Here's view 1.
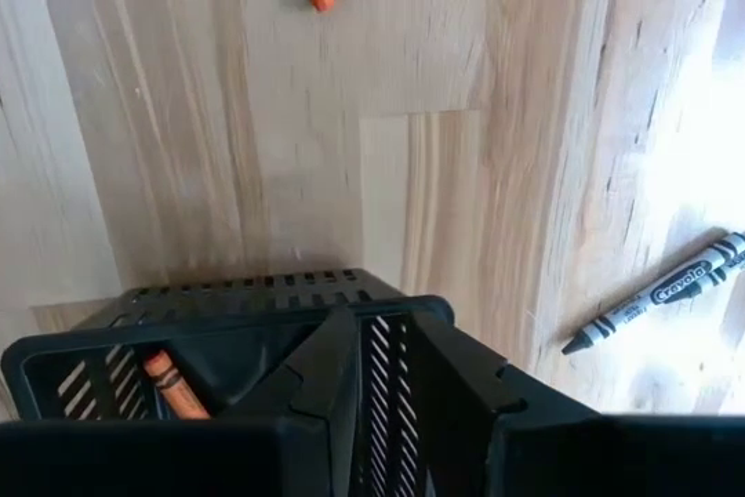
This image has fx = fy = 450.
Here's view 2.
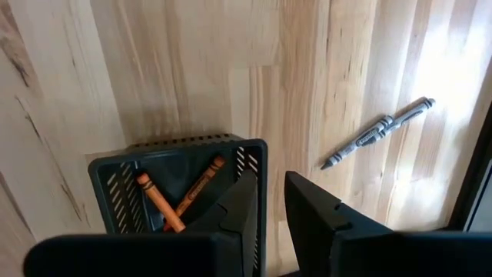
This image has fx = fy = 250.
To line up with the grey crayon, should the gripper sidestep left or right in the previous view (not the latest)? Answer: right
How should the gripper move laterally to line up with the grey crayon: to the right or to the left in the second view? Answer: right
